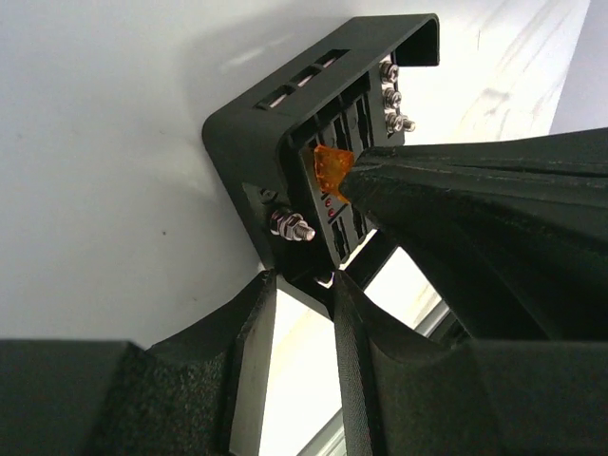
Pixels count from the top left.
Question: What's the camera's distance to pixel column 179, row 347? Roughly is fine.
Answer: approximately 74 millimeters

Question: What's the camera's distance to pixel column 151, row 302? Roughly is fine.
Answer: approximately 118 millimeters

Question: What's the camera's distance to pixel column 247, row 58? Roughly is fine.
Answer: approximately 115 millimeters

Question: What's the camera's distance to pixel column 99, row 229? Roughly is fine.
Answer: approximately 98 millimeters

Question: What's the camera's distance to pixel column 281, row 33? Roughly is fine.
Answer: approximately 122 millimeters

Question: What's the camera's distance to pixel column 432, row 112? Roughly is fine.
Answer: approximately 226 millimeters

